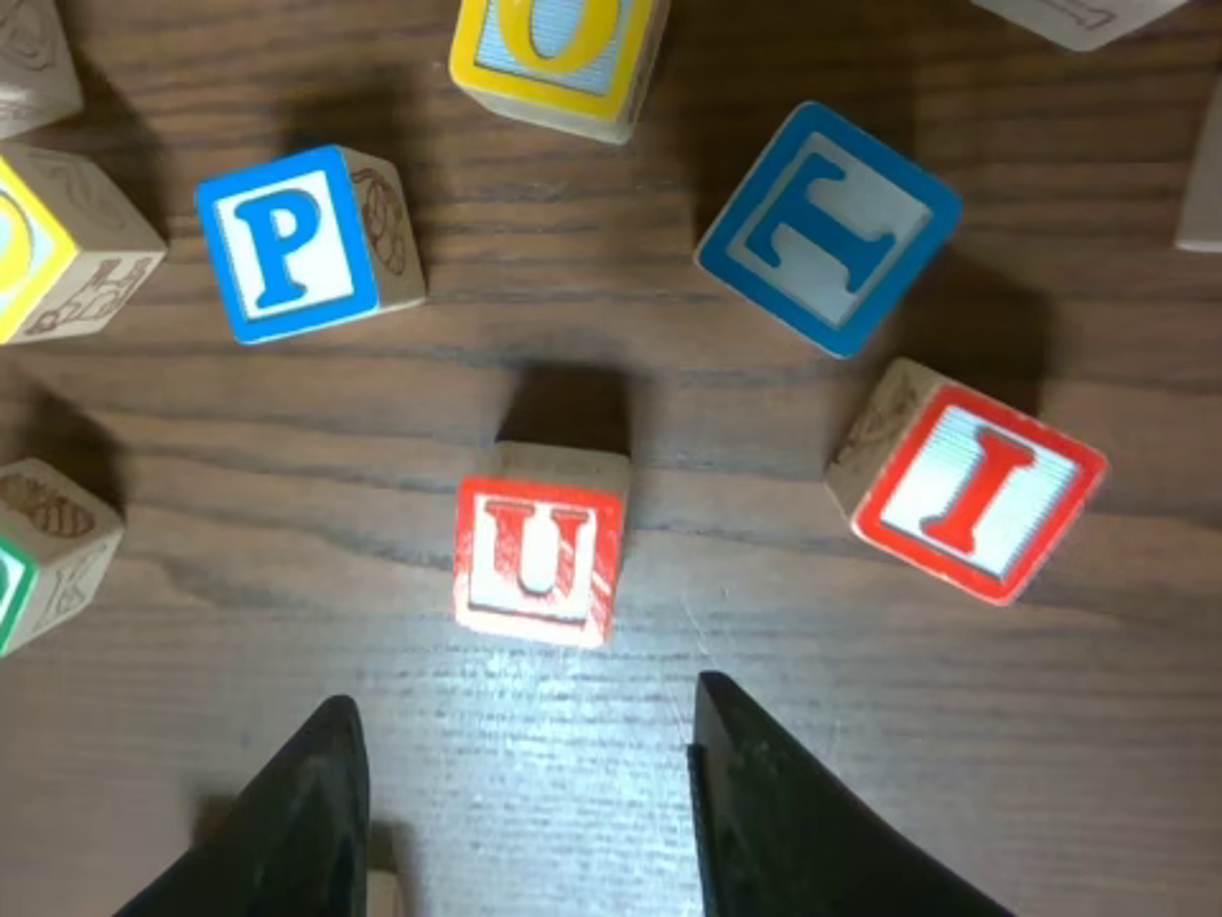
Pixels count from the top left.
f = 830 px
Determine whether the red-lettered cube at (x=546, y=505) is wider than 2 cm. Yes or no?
yes
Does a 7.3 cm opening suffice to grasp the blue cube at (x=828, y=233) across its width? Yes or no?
yes
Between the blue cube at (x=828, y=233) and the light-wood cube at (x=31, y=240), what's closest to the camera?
the blue cube
